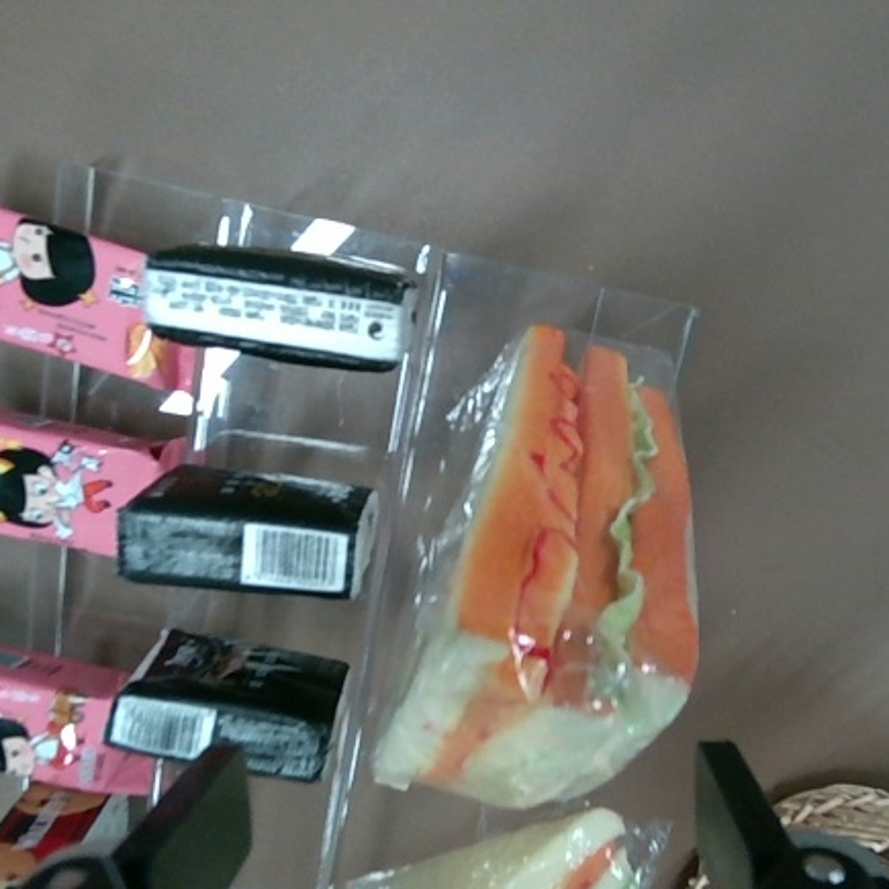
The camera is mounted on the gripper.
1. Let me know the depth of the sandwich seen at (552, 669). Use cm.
14.1 centimeters
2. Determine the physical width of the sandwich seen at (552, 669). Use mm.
47 millimeters
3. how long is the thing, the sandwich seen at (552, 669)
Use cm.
11.0 centimeters
